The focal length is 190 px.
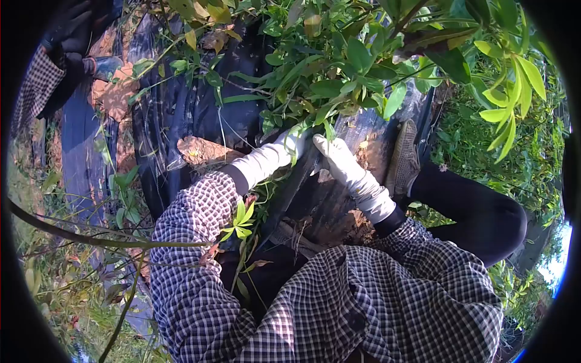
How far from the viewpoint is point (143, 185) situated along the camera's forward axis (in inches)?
16.75

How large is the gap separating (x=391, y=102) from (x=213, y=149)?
0.375 meters

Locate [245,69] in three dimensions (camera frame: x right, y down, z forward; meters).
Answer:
(-0.102, -0.241, 0.348)

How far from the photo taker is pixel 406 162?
18.13 inches

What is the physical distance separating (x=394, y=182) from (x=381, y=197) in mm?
233

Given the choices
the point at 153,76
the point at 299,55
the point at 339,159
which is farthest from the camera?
the point at 153,76

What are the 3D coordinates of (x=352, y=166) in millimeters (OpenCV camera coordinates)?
(113, -24, 341)

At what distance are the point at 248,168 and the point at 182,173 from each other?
0.283 meters

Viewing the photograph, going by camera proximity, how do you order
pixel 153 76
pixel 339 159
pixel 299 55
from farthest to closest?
pixel 153 76, pixel 339 159, pixel 299 55

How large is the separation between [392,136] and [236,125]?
42.5 cm

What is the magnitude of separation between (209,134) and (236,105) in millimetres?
142

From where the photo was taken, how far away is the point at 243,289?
0.227m

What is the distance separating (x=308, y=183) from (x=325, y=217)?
0.115 meters

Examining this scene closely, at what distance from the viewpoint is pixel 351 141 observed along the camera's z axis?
0.457 meters

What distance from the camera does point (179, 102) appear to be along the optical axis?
0.392 metres

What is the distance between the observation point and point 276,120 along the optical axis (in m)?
0.369

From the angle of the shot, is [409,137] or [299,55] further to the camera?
[409,137]

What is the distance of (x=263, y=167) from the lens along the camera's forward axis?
1.067 ft

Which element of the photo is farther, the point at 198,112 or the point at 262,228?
the point at 262,228

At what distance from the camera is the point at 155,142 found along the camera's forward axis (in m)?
0.447

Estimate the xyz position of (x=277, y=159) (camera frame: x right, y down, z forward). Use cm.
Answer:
(-2.7, -3.8, 35.1)

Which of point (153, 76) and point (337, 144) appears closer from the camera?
point (337, 144)

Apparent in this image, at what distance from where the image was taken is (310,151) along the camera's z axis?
1.224ft
